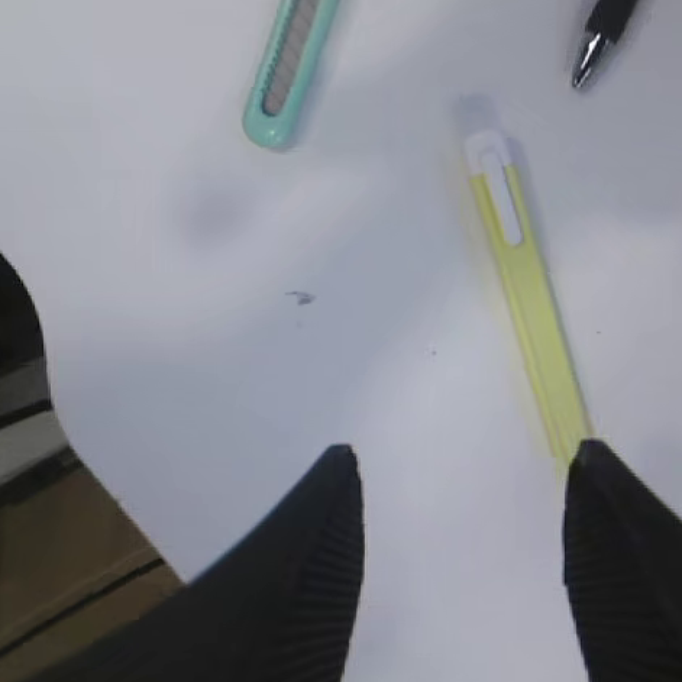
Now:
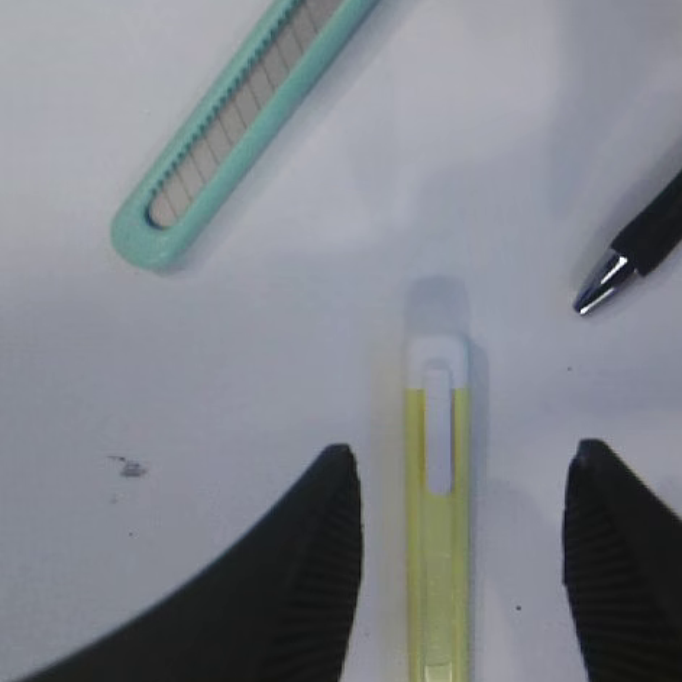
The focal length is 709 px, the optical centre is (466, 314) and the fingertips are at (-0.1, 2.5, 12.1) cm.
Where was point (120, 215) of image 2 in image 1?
[247, 114]
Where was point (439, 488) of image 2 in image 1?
[514, 240]
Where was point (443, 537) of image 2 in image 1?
[527, 275]
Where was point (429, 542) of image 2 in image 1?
[517, 281]
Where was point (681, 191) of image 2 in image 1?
out of view
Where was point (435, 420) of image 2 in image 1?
[497, 192]
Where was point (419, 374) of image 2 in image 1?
[476, 162]
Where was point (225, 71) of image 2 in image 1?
out of view
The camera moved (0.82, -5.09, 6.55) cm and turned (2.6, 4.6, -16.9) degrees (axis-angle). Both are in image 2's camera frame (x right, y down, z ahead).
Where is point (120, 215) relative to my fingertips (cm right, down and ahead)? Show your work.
In image 1: (247, 114)
Lens distortion: small
With the camera's turn undone = (247, 114) rotated by (-2.6, -4.6, 16.9) degrees = (252, 80)
Shift in y = 80 − 215 = -135 px
Pixels from centre = 80 − 314 = -234 px
Depth = (focal length × move down − pixels from centre × move ahead) ÷ shift = (709 × (-5.09) − (-234) × 6.55) ÷ (-135) = (-3608.81 − (-1532.7)) ÷ (-135) = -2076.11 ÷ (-135) = 15.4 cm
Right of the camera = (x − centre x) × depth ÷ focal length = (120 − 466) × 15.4 ÷ 709 = -7.5 cm
Down from the camera = (y − centre y) × depth ÷ focal length = (215 − 314) × 15.4 ÷ 709 = -2.2 cm
From the fingertips = (right, down, depth) − fingertips = (-7.5, -2.2, 15.4) − (-0.1, 2.5, 12.1) = (-7.4, -4.7, 3.3) cm
Between the fingers? no
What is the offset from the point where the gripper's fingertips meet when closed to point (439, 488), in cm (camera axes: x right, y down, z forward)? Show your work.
In image 1: (514, 240)
Lens distortion: small
With the camera's turn undone = (514, 240) rotated by (-2.6, -4.6, 16.9) degrees = (472, 281)
Shift in y = 281 − 488 = -207 px
Pixels from centre = 281 − 314 = -33 px
Depth = (focal length × move down − pixels from centre × move ahead) ÷ shift = (709 × (-5.09) − (-33) × 6.55) ÷ (-207) = (-3608.81 − (-216.15)) ÷ (-207) = -3392.66 ÷ (-207) = 16.4 cm
Right of the camera = (x − centre x) × depth ÷ focal length = (439 − 466) × 16.4 ÷ 709 = -0.6 cm
Down from the camera = (y − centre y) × depth ÷ focal length = (488 − 314) × 16.4 ÷ 709 = 4.0 cm
From the fingertips = (right, down, depth) − fingertips = (-0.6, 4.0, 16.4) − (-0.1, 2.5, 12.1) = (-0.5, 1.5, 4.3) cm
Between the fingers? no
